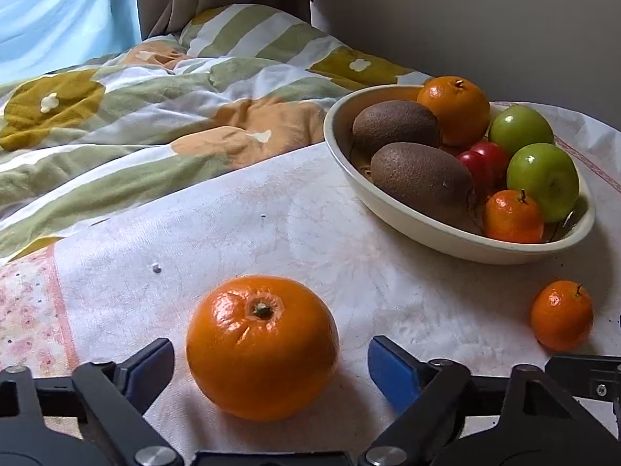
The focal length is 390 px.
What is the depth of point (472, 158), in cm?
21.2
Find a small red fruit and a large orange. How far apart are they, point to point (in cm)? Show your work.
Small red fruit: pixel (476, 162), depth ≈ 21.1 cm
Large orange: pixel (261, 337), depth ≈ 12.6 cm
Gap in the image plane ≈ 15.4 cm
Depth gap = 21.1 − 12.6 = 8.5 cm
Total distance = √(gap in the image plane² + depth gap²) = √(15.4² + 8.5²) = 17.6 cm
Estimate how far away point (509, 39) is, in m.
0.685
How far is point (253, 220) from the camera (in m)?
0.226
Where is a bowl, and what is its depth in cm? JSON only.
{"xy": [427, 230], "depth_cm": 18.0}
